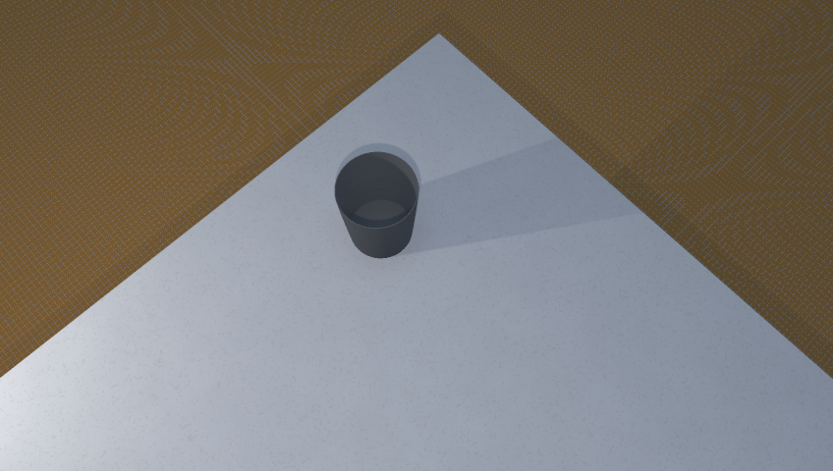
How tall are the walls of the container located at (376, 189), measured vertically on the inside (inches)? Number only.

5.2

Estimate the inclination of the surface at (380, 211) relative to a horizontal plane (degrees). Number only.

0

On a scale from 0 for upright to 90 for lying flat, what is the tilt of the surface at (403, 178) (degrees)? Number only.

3

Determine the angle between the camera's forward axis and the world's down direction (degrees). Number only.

21

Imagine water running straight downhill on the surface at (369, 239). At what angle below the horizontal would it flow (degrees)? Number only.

87

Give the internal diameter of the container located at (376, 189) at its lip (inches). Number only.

4.0

